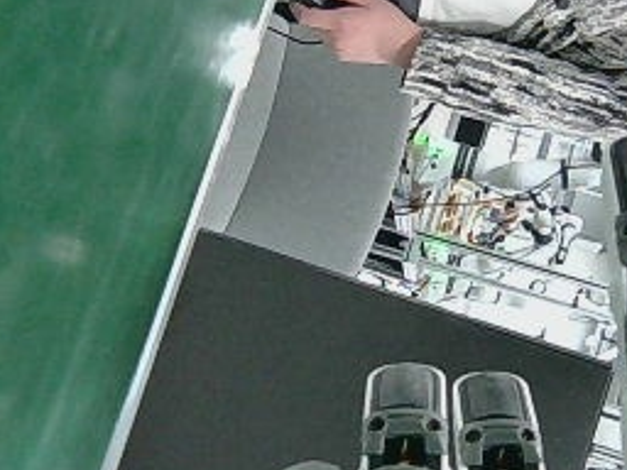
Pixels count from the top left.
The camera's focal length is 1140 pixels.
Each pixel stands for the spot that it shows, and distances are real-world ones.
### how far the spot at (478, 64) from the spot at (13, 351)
119.6cm

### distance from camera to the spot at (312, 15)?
134.0cm

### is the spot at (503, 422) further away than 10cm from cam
Yes

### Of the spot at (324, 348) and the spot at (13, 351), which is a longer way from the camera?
The spot at (324, 348)

